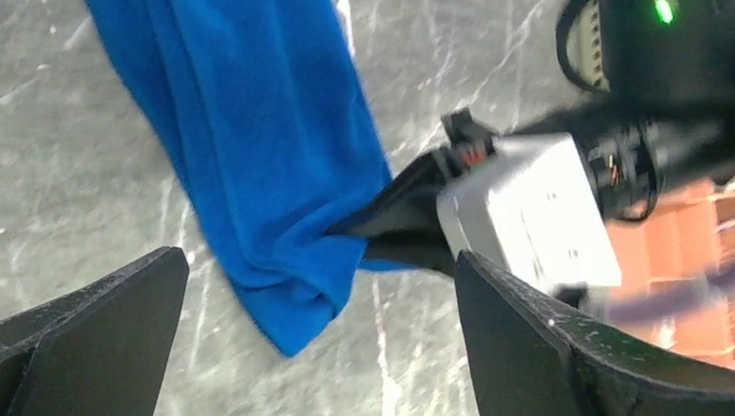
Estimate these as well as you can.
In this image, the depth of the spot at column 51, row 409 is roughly 79 millimetres.
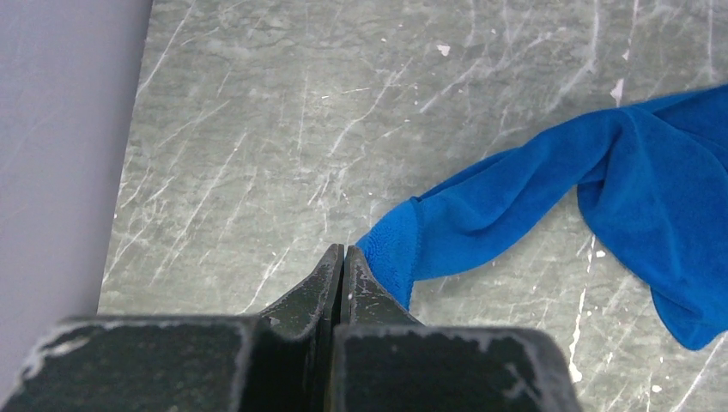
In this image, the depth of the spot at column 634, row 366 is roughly 362 millimetres.
